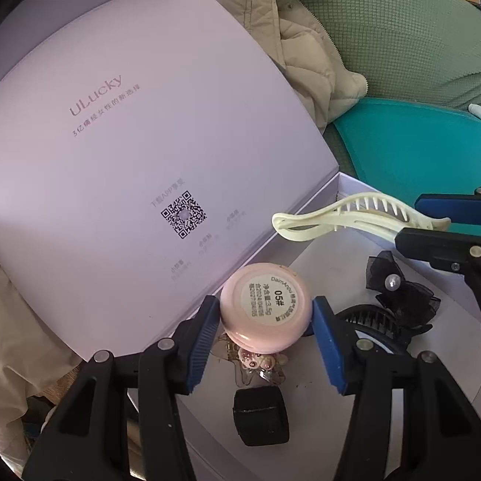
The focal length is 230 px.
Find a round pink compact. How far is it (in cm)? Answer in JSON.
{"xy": [265, 308], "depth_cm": 10.9}
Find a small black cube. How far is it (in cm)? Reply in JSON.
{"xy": [259, 408], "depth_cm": 10.4}
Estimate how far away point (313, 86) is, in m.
0.212
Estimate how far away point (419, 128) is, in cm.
27.9
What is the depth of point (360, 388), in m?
0.058
